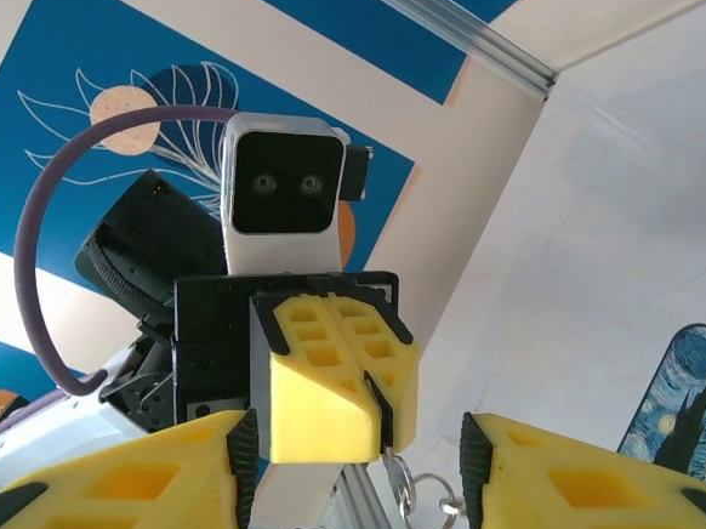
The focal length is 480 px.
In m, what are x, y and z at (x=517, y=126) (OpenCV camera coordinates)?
(0.291, -0.244, 0.837)

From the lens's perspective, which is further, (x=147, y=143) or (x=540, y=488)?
(x=147, y=143)

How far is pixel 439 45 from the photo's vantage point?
0.792m

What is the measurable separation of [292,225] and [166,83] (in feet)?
2.133

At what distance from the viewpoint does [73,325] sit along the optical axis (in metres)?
0.736

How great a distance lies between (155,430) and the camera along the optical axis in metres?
0.310

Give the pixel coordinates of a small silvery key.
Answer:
[396, 476]

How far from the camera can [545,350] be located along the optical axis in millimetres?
497

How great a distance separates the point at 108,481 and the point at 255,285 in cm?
12.2

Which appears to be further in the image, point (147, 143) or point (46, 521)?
point (147, 143)

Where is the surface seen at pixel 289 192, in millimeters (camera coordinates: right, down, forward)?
(-24, -28, 183)

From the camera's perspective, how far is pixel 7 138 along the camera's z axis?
27.00 inches

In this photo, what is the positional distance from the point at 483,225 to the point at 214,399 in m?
0.719

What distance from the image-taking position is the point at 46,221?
27.94 inches

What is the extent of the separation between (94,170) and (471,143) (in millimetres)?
611

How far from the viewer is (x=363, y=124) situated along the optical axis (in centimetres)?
78.2

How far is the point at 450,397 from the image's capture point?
62.2 cm

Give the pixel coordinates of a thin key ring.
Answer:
(430,505)

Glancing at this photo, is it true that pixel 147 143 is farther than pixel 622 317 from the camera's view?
Yes
